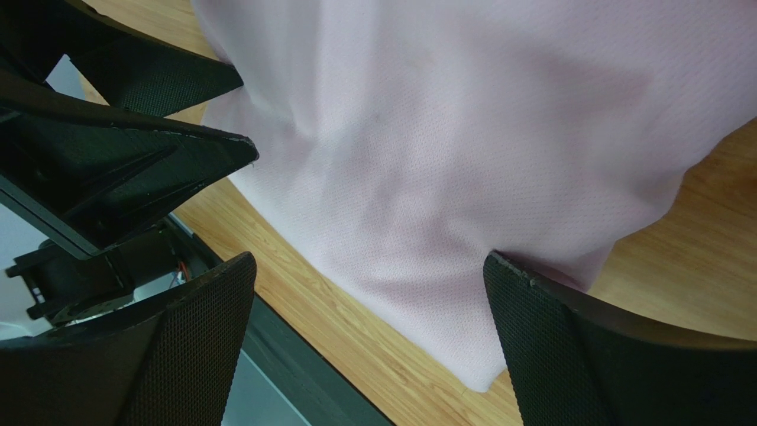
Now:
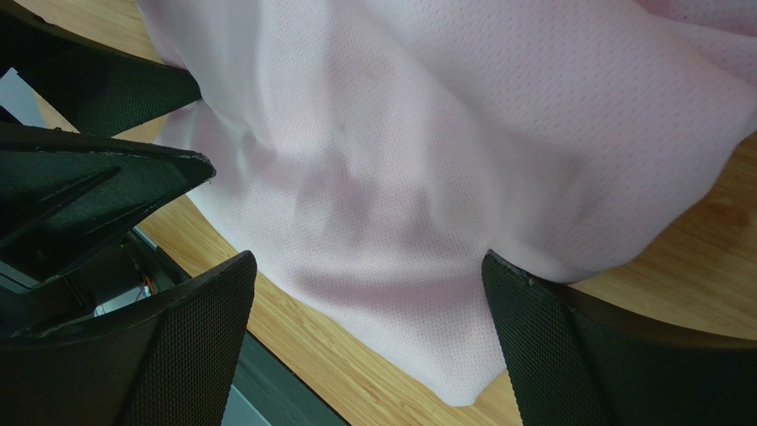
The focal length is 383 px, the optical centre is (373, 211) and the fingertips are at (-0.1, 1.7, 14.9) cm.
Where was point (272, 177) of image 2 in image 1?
[310, 164]
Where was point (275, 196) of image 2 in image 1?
[311, 182]
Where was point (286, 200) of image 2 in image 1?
[320, 186]
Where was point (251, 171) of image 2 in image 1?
[289, 157]
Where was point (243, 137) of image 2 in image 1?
[282, 125]
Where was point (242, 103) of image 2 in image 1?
[288, 91]
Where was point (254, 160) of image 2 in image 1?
[293, 147]
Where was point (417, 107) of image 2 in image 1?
[453, 95]
